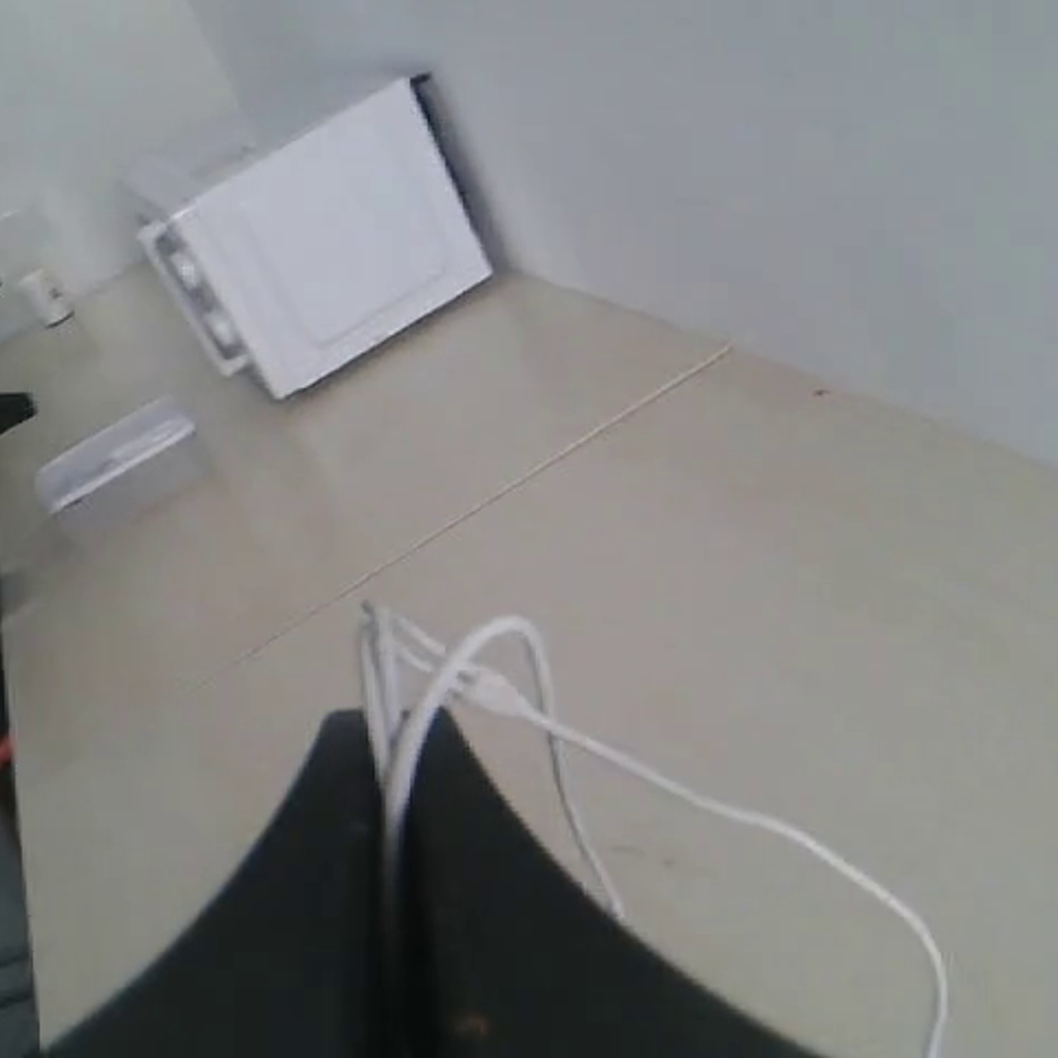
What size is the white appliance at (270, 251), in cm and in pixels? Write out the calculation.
True size ≈ 34.6 cm
Edges: (173, 294), (448, 174)
Apparent size = √((448 - 173)² + (294 - 174)²) = 300 px
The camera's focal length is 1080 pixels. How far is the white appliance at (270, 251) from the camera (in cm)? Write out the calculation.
Depth = focal length × true size / apparent size = 1080 × 34.6 / 300 = 124.6 cm
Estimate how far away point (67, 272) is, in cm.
215.4
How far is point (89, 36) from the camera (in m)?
2.021
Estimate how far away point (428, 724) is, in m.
0.110
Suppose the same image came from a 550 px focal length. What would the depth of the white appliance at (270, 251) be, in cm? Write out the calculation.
Depth = focal length × true size / apparent size = 550 × 34.6 / 300 = 63.4 cm
